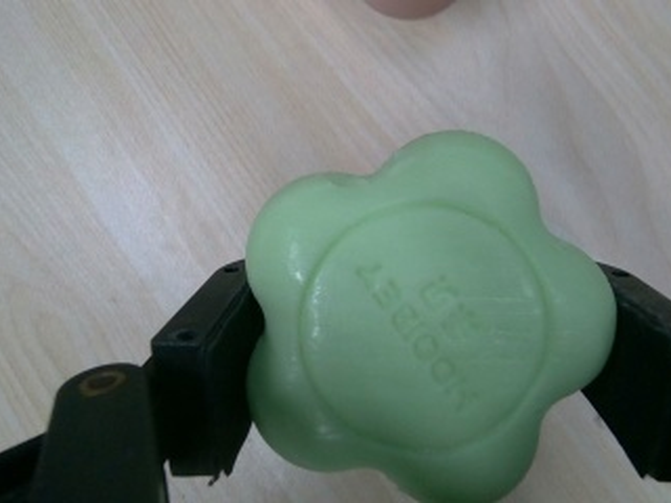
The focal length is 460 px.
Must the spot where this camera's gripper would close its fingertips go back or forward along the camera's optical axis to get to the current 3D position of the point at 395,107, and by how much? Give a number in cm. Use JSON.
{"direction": "forward", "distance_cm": 3.9}

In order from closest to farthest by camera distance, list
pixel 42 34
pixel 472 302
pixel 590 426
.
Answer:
1. pixel 472 302
2. pixel 590 426
3. pixel 42 34

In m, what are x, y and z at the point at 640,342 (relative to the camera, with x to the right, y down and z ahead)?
(0.049, 0.015, 0.069)

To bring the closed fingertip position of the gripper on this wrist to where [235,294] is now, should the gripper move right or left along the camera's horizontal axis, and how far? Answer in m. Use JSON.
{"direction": "left", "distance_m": 0.035}

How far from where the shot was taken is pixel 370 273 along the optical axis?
7.0 centimetres

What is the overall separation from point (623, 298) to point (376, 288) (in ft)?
0.144

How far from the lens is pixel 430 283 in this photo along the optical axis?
6.9 centimetres

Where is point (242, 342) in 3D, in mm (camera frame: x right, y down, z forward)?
(-15, 15, 78)

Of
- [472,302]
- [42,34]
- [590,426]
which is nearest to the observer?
[472,302]

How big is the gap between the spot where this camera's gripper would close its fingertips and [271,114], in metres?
0.079

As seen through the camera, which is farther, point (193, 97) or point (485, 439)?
point (193, 97)

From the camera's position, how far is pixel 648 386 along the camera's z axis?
67 millimetres

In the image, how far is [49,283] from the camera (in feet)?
0.526

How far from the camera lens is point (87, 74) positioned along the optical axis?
0.162 meters

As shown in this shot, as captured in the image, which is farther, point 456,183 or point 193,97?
point 193,97

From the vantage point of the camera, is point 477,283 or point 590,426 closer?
point 477,283

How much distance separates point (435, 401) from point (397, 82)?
0.114 metres

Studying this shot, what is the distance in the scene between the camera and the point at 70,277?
0.525 ft

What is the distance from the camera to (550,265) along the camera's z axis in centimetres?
7.1

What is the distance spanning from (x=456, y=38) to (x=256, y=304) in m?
0.118

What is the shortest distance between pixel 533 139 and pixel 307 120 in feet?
0.248

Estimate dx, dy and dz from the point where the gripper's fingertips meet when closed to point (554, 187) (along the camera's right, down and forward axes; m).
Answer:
(0.054, -0.028, 0.033)

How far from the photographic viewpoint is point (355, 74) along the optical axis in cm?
15.2

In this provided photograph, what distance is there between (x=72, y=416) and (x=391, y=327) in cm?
4.4

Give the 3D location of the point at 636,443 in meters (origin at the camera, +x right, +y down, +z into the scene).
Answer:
(0.049, 0.031, 0.070)

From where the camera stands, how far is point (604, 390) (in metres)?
0.079

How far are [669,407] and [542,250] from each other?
29 mm
